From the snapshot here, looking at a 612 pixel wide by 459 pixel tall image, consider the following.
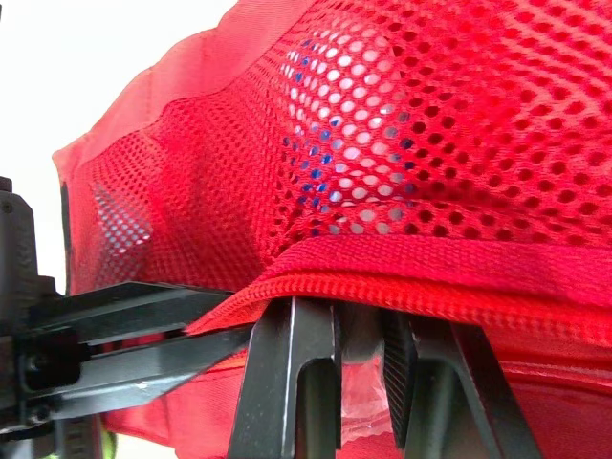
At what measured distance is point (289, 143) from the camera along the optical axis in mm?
103

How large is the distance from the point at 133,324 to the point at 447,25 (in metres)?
0.108

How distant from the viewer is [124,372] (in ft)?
0.330

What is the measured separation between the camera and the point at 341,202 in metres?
0.087

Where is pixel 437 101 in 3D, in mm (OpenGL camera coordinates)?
(27, 27, -80)

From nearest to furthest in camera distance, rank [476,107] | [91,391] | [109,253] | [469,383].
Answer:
[469,383]
[476,107]
[91,391]
[109,253]

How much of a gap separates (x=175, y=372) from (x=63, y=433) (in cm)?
4.5

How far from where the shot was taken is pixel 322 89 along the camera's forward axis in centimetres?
9.6

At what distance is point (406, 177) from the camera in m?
0.081

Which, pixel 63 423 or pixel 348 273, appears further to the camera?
pixel 63 423

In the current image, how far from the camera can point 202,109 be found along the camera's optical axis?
0.486 ft

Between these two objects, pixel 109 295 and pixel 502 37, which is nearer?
pixel 502 37

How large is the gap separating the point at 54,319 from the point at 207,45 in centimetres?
11.8

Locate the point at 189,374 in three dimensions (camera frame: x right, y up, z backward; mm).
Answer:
(-31, -38, -97)

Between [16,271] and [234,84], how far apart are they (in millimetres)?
93

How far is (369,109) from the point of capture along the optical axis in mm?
87

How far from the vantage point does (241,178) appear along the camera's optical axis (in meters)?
0.122

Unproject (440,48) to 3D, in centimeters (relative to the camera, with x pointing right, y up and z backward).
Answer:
(2.8, 3.9, -8.1)

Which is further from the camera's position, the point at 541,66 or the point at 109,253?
the point at 109,253

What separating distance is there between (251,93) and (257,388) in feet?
0.329

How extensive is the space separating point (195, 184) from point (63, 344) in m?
0.066

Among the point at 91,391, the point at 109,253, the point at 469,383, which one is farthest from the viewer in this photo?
the point at 109,253

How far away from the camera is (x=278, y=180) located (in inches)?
4.15
